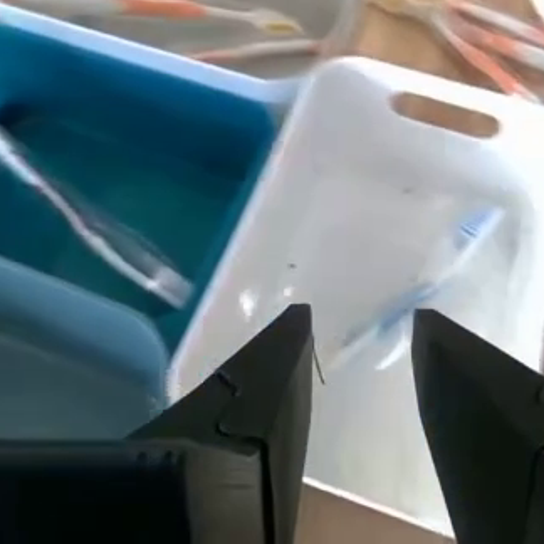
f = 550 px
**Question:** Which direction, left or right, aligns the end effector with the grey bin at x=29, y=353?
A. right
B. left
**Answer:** B. left

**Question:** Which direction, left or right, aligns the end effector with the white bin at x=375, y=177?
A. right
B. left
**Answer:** A. right

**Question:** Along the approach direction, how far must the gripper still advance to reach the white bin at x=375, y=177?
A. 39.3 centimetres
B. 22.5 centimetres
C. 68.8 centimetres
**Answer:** B. 22.5 centimetres

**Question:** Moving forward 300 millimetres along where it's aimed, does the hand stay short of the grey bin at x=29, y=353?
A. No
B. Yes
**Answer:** A. No

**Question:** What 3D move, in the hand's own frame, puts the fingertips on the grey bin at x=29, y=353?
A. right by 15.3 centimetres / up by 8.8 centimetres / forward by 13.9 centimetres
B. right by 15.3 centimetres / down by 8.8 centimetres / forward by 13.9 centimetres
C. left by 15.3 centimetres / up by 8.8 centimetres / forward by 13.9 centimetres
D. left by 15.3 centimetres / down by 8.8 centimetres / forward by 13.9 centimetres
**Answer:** D. left by 15.3 centimetres / down by 8.8 centimetres / forward by 13.9 centimetres

